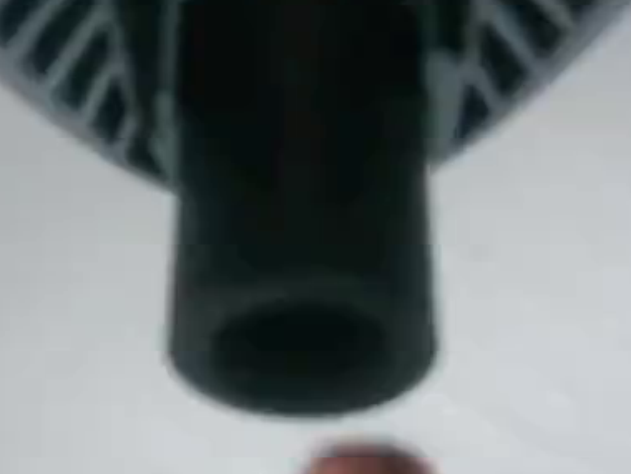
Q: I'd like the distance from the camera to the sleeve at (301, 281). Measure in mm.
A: 79
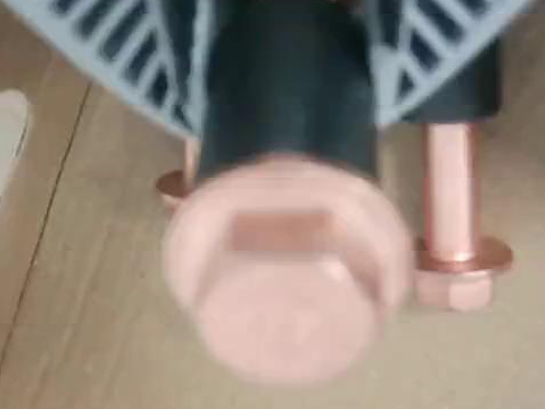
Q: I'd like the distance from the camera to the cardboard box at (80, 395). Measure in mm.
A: 171
